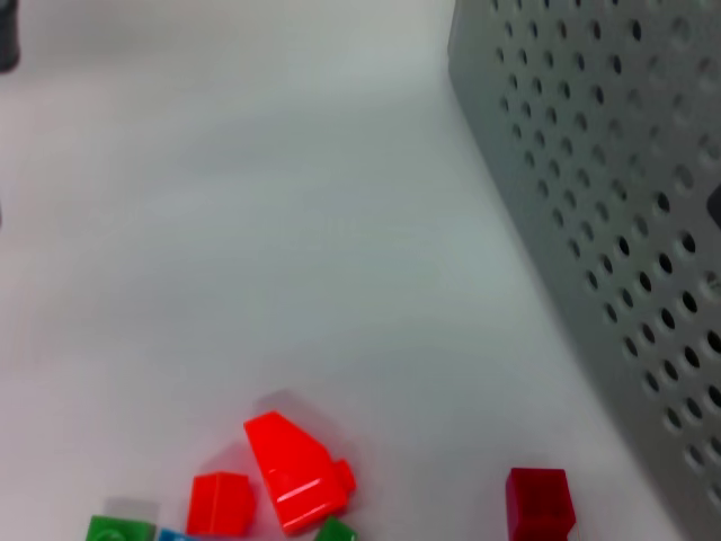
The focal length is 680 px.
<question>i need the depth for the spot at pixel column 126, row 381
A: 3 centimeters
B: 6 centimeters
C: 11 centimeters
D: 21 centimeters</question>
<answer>D</answer>
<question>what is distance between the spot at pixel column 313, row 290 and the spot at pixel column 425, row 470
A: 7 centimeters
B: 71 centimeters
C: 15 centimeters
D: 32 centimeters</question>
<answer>A</answer>
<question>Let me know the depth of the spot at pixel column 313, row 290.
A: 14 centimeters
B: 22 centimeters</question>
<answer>B</answer>
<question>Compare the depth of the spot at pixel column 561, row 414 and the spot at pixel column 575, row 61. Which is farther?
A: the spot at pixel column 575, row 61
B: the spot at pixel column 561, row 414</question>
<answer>B</answer>
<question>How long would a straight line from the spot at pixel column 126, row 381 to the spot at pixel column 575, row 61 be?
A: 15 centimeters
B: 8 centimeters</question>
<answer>A</answer>
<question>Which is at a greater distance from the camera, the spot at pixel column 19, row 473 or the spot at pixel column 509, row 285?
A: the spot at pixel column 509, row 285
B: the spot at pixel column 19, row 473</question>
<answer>A</answer>
